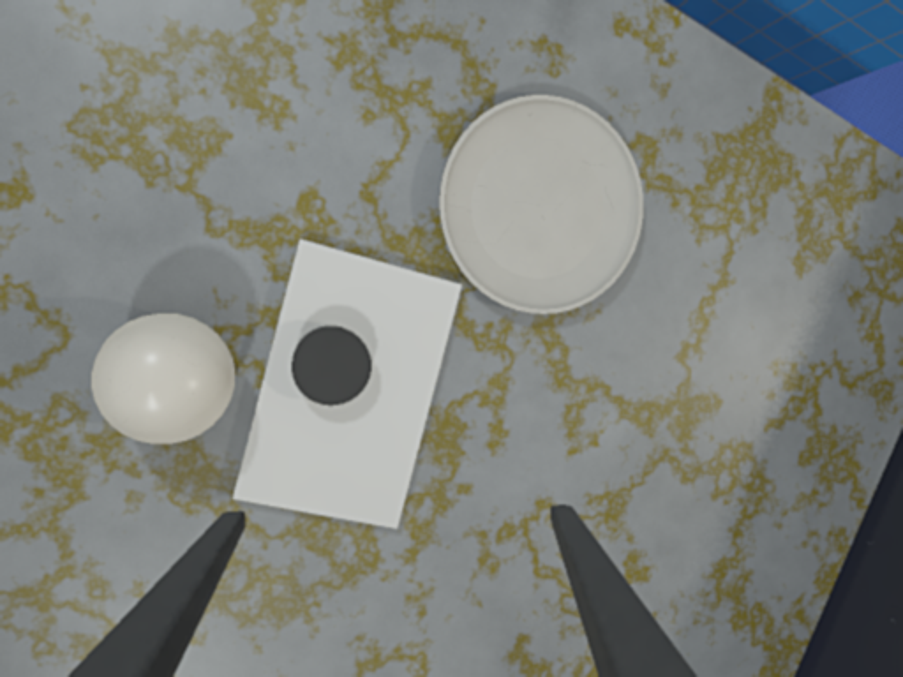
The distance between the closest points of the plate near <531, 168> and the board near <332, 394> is 0.7 cm.
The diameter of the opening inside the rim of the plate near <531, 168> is 12.6 cm.
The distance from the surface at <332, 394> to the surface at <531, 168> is 18.3 cm.
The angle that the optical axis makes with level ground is 76°.
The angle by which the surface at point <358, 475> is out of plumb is 90°.
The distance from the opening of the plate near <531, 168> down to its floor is 1.1 cm.
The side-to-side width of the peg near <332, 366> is 4.5 cm.
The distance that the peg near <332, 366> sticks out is 1.5 cm.
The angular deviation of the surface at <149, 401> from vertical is 79°.
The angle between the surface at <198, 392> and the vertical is 52°.
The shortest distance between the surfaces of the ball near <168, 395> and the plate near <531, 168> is 13.6 cm.
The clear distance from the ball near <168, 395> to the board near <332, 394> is 1.9 cm.
